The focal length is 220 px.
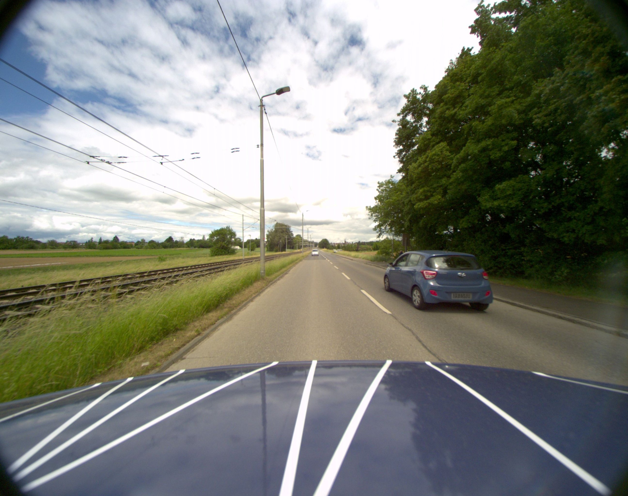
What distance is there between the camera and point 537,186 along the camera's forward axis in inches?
306

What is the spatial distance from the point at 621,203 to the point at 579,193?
1.15 m

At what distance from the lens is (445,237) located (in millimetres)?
19162

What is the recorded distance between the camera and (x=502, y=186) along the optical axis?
9.95 metres

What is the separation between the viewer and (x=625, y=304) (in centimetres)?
648

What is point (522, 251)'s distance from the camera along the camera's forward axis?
10.9 metres

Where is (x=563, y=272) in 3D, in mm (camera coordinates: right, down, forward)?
(9517, 844, 8452)

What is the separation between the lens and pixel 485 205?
9077 millimetres

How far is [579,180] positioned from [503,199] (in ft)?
7.13

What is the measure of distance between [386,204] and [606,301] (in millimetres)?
19646

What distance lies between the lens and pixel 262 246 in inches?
404

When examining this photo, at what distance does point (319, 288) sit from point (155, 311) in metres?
6.34

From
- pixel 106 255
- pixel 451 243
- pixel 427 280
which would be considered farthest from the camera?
pixel 106 255

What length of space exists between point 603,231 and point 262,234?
11794mm

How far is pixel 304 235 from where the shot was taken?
42.5 m

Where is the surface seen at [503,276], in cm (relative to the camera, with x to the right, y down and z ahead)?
(350, 48, 410)

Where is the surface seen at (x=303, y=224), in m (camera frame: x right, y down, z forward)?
(-2.18, -5.01, 42.63)

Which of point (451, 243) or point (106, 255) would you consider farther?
point (106, 255)

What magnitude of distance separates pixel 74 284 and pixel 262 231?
956 cm

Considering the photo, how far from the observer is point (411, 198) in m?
14.0

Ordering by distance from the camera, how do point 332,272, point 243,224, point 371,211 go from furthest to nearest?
point 243,224 → point 371,211 → point 332,272

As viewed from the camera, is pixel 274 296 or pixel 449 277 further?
pixel 274 296

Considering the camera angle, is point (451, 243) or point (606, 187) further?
point (451, 243)
